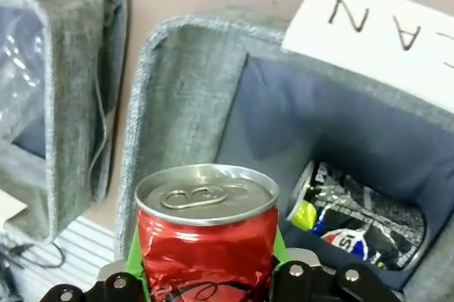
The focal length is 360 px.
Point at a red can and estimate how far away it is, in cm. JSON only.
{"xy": [187, 253], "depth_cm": 11.1}
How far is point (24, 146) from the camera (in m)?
0.400
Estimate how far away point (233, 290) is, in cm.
11.3
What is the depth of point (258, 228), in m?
0.111
